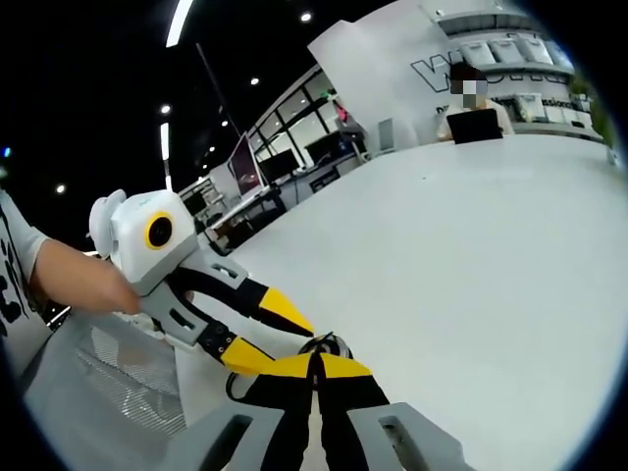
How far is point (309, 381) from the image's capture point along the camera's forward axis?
74mm

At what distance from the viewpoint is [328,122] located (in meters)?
3.136

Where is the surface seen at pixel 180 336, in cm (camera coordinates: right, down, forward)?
(-9.4, 6.0, 11.2)

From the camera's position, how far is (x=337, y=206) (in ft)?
1.700

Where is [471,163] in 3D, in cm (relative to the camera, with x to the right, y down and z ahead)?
(38.6, -21.5, 37.5)

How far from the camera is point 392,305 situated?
0.557 feet

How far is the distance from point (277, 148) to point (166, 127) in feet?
8.561

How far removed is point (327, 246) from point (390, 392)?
0.840ft

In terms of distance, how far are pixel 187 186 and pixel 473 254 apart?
17.023 feet

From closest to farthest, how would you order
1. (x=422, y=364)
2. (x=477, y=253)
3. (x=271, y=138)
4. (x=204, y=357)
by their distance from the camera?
(x=422, y=364) < (x=477, y=253) < (x=204, y=357) < (x=271, y=138)

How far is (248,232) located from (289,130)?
2226 millimetres

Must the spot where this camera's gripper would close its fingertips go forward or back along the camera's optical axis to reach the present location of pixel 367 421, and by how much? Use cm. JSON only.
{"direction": "back", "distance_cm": 8.0}

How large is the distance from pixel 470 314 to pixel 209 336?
19.0 cm

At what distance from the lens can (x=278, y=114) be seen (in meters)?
3.526

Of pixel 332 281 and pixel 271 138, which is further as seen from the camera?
pixel 271 138

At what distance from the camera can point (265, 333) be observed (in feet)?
0.703

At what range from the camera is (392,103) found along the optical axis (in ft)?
5.740

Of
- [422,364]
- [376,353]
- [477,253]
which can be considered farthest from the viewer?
[477,253]

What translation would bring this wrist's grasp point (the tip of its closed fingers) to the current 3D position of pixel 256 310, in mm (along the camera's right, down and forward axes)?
(-50, -15, 26)

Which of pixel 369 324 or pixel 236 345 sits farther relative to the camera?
pixel 369 324

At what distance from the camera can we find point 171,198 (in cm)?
12.3

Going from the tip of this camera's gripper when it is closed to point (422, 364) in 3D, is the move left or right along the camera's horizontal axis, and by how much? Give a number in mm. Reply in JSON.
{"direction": "right", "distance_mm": 67}

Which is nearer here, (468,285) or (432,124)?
(468,285)

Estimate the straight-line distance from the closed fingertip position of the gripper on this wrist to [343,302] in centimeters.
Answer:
8.3

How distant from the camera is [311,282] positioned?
26.6 centimetres

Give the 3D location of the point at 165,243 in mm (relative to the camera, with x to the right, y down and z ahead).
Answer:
(-112, -4, 124)

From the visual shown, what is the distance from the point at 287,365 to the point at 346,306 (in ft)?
0.396
